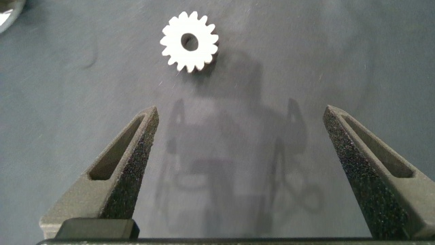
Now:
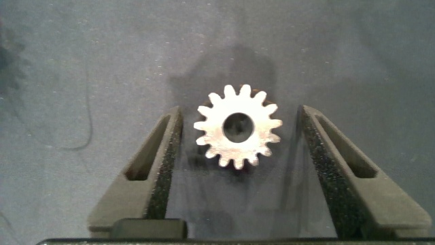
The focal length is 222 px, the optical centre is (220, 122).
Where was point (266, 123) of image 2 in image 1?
[210, 38]
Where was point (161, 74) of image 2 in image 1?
[145, 12]
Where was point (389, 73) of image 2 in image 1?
[304, 12]
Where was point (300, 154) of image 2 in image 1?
[243, 72]
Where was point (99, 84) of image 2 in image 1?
[102, 19]
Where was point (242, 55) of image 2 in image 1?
out of view
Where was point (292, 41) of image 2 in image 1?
out of view
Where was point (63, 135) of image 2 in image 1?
[76, 57]
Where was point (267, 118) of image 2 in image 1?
[211, 35]
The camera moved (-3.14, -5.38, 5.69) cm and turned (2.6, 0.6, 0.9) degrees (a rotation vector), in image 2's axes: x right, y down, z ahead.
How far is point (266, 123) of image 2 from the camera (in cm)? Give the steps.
In image 1: (210, 38)
Lens distortion: small
Without the rotation = (210, 38) rotated by (-2.6, -0.6, -0.9) degrees = (207, 49)
Shift in y = 49 - 123 = -74 px
Pixels from centre = 49 - 122 = -73 px
Depth = (focal length · move down - pixels from centre · move ahead) / shift = (222 · (-5.38) - (-73) · 5.69) / (-74) = (-1194.36 - (-415.37)) / (-74) = -778.99 / (-74) = 10.5 cm
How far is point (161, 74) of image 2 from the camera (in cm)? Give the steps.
In image 1: (145, 12)
Lens distortion: small
Without the rotation = (145, 12) rotated by (-2.6, -0.6, -0.9) degrees = (142, 25)
Shift in y = 25 - 74 = -49 px
Pixels from centre = 25 - 122 = -97 px
Depth = (focal length · move down - pixels from centre · move ahead) / shift = (222 · (-5.38) - (-97) · 5.69) / (-49) = (-1194.36 - (-551.93)) / (-49) = -642.43 / (-49) = 13.1 cm
